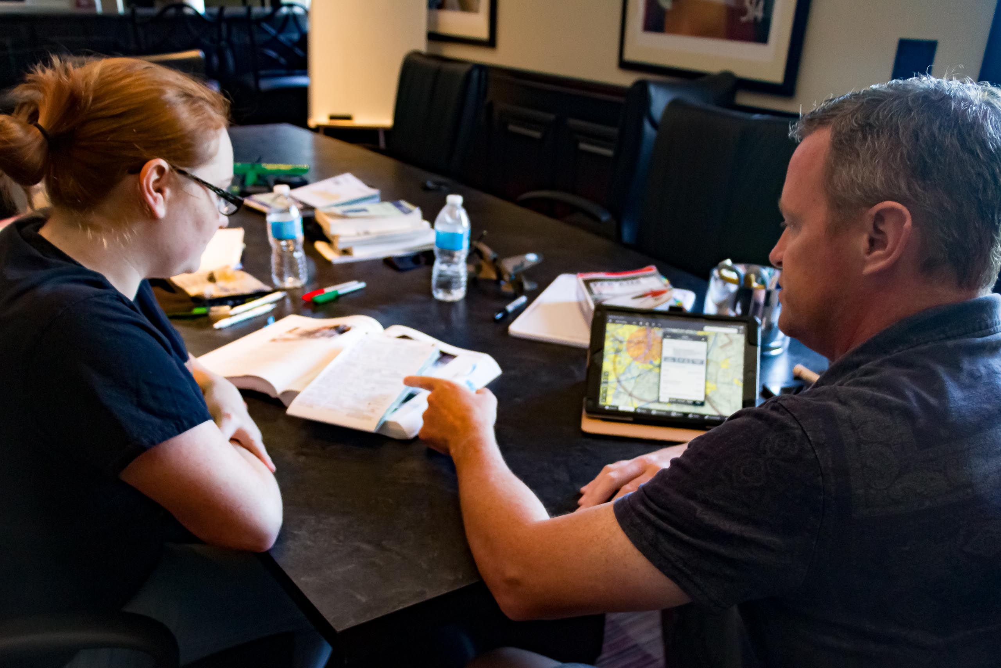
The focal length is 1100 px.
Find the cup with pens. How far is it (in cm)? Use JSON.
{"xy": [749, 298], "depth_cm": 173.2}
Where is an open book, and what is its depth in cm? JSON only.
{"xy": [347, 370], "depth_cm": 156.2}
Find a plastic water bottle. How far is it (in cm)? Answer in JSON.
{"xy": [451, 251], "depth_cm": 189.2}
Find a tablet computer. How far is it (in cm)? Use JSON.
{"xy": [671, 366], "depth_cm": 152.8}
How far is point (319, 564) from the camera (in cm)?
124.2
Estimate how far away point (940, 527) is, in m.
1.059
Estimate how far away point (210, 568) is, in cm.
144.9
